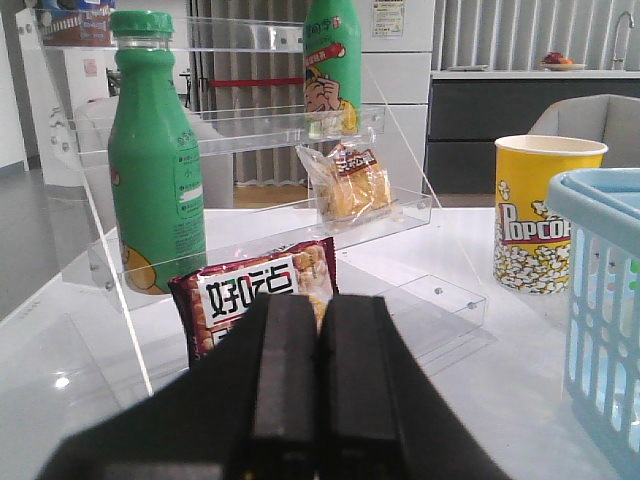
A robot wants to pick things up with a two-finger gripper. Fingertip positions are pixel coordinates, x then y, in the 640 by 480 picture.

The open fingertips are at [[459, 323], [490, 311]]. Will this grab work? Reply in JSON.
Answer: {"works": true}

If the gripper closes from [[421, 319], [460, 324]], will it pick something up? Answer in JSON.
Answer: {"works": false, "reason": "misses"}

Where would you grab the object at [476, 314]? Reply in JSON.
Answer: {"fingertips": [[457, 313], [494, 322]]}

